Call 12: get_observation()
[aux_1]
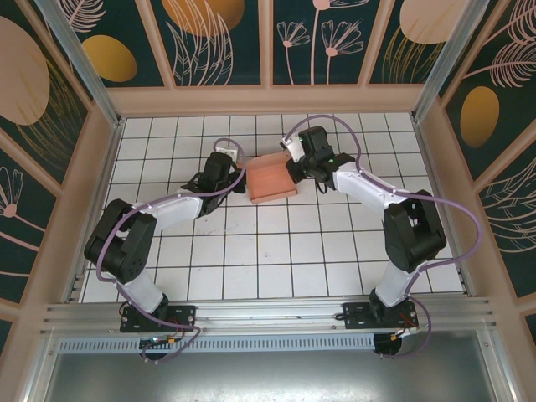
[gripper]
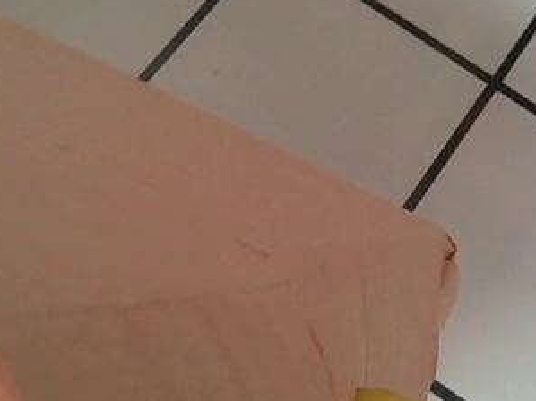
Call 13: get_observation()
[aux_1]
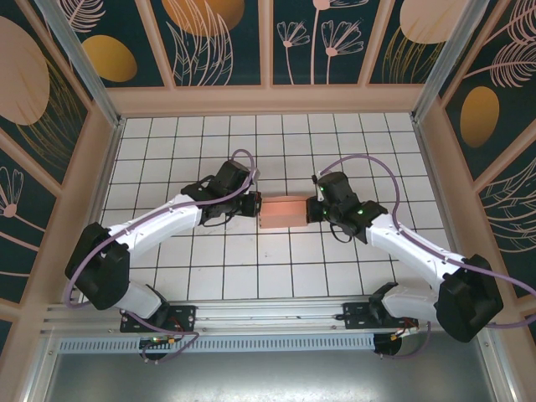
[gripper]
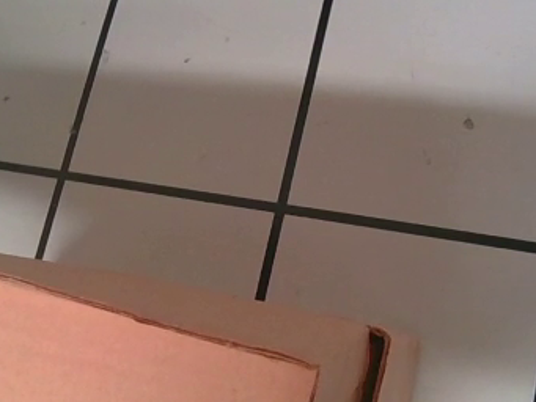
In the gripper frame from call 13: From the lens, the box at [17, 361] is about 13.1 cm away.
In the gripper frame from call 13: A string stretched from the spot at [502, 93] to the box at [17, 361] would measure 18.1 cm.
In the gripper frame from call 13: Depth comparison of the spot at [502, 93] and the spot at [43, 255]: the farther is the spot at [43, 255].
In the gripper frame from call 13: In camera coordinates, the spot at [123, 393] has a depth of 12.3 cm.
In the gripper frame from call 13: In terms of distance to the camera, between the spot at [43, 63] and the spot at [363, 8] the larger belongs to the spot at [43, 63].
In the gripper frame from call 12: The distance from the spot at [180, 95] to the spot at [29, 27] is 5.9 cm.
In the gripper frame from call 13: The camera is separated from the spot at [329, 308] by 22.0 cm.
